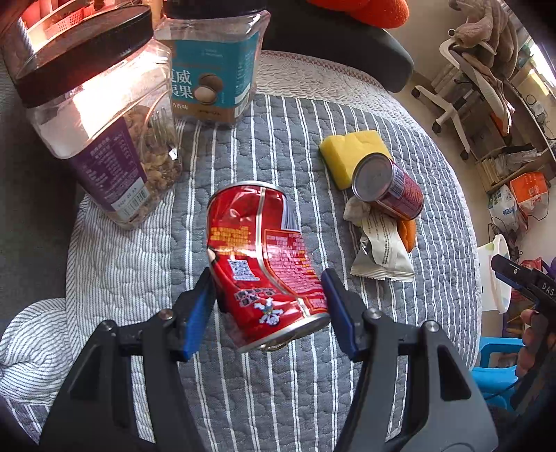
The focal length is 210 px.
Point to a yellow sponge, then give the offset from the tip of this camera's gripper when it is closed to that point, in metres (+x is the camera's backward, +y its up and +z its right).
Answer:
(347, 149), offset (-0.075, 0.109, 0.083)

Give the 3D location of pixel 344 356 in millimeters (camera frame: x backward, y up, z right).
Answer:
(-163, -128, 71)

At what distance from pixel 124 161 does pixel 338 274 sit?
0.640ft

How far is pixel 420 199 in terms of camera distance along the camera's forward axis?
165 millimetres

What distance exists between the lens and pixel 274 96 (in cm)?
24.3

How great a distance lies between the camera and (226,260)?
9.6 cm

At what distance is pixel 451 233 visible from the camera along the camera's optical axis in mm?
245

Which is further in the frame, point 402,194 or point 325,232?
point 325,232

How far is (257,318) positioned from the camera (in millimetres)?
80

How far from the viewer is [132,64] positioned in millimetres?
69

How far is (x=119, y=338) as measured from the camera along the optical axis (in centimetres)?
6.1

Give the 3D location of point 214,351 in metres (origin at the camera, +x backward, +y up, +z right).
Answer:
(-0.146, -0.106, -0.044)

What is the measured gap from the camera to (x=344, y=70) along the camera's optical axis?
1.015 ft

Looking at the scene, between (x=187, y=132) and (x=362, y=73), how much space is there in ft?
1.16

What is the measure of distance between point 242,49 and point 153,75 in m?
0.08

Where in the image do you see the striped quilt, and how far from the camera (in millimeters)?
(295, 146), 221 millimeters

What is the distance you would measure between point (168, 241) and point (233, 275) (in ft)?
0.34

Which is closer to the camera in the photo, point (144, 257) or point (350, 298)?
point (350, 298)
